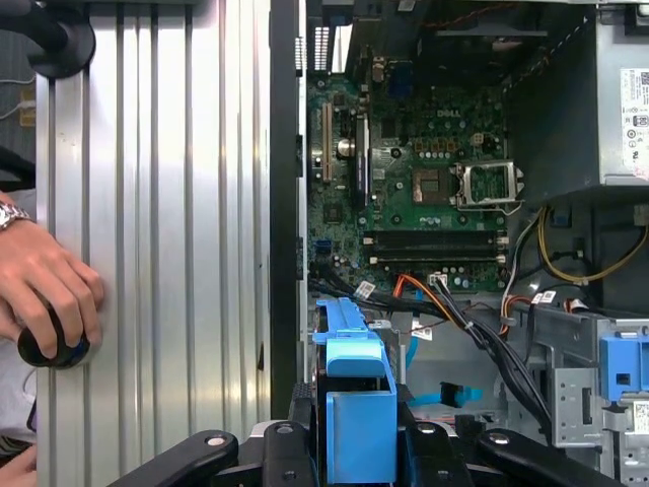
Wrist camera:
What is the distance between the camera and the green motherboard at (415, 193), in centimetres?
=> The distance between the camera and the green motherboard at (415, 193) comes out to 44.9 cm.
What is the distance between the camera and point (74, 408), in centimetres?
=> The distance between the camera and point (74, 408) comes out to 45.4 cm.
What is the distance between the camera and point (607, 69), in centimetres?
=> The distance between the camera and point (607, 69) comes out to 31.6 cm.
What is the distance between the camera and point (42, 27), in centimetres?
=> The distance between the camera and point (42, 27) comes out to 42.8 cm.
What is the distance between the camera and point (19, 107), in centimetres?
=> The distance between the camera and point (19, 107) comes out to 134.1 cm.
